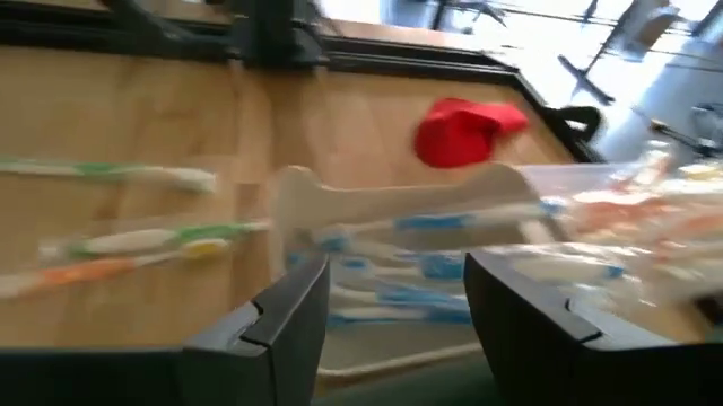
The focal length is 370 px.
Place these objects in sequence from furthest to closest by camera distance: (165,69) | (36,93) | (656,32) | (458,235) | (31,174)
(656,32) → (165,69) → (36,93) → (31,174) → (458,235)

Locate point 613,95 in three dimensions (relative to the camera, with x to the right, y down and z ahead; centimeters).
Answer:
(182.4, -79.4, 269.1)

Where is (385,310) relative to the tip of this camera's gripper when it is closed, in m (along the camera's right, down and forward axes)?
(0.000, 0.051, 0.123)

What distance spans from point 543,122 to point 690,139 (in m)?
2.707

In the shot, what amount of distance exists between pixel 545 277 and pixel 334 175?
0.214 meters

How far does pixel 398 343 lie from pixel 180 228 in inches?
7.46

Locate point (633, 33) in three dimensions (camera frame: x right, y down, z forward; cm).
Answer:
(246.3, -157.4, 336.4)

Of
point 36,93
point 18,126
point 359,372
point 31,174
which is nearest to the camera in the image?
point 359,372

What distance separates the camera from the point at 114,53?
1.421ft

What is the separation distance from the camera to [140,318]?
0.234 m

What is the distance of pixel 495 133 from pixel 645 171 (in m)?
0.155

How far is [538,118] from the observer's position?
0.525 m

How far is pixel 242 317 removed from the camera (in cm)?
6.6

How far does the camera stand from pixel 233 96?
422mm

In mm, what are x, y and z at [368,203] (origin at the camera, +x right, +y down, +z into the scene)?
(0, 1, 278)

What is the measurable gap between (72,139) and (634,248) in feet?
1.629

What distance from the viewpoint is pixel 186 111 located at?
388 mm

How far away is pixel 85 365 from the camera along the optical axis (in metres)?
0.033

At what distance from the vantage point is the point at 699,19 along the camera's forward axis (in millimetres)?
3429

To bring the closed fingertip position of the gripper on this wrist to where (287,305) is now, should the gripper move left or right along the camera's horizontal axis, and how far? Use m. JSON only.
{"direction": "left", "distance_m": 0.026}

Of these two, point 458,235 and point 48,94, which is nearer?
point 458,235

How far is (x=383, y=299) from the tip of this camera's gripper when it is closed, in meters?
0.134

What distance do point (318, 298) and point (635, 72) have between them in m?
3.979

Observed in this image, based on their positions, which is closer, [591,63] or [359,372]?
[359,372]

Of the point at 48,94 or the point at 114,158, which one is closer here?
the point at 114,158

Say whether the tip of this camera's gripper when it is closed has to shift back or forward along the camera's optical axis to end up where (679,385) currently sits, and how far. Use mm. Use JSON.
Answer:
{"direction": "back", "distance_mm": 68}

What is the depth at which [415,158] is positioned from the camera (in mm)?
406
